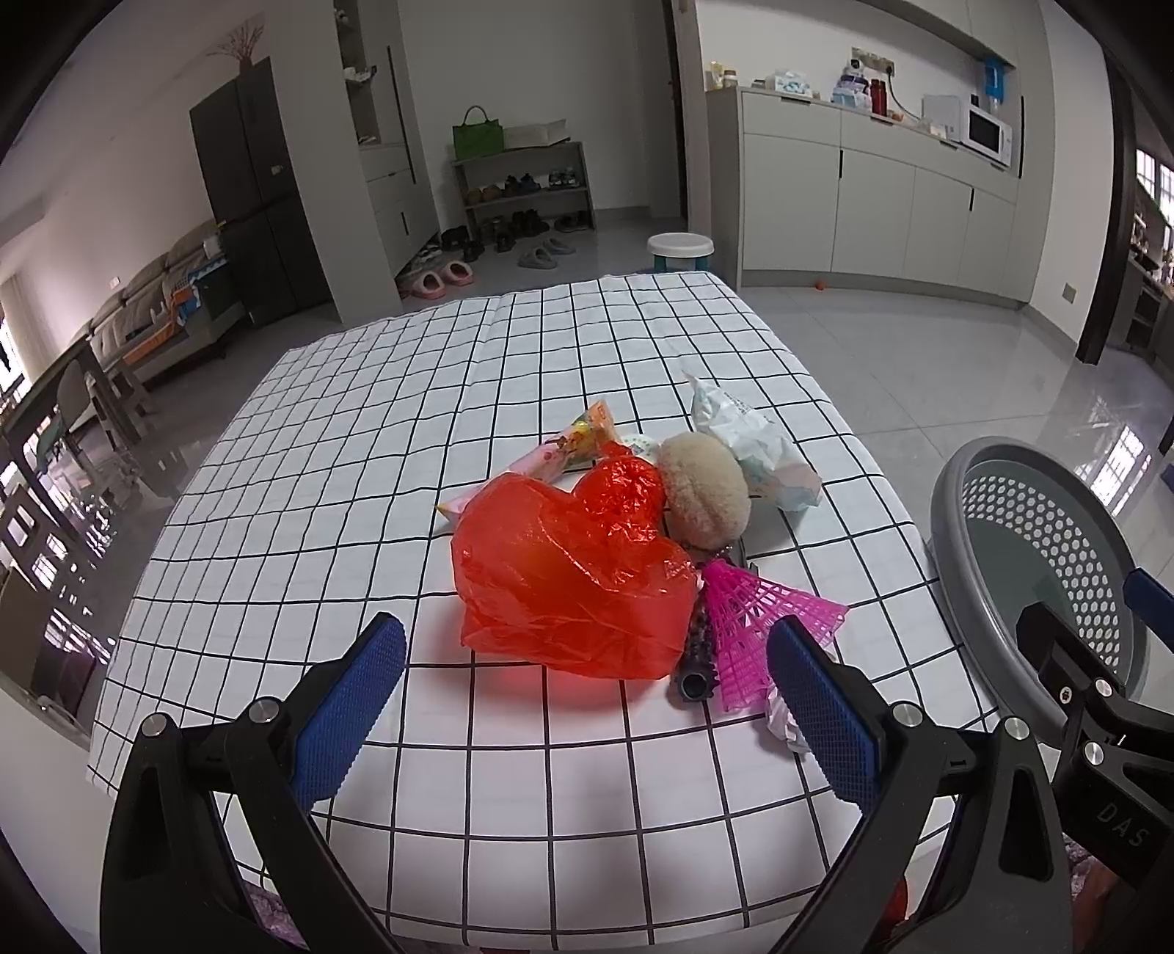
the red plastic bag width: 9.2 centimeters
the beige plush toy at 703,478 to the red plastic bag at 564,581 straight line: 10.4 centimeters
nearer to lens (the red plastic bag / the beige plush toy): the red plastic bag
